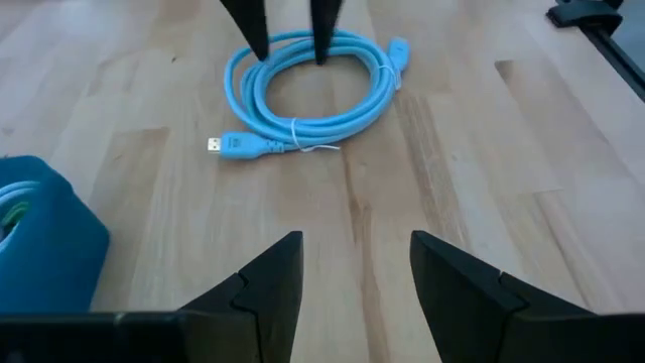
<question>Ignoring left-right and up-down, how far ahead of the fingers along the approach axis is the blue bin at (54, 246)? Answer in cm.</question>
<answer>4.8 cm</answer>
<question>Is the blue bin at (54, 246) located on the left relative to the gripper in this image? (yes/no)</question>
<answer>Yes</answer>
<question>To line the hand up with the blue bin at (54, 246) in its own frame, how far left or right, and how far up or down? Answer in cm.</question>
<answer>Left by 14.9 cm; down by 3.1 cm</answer>
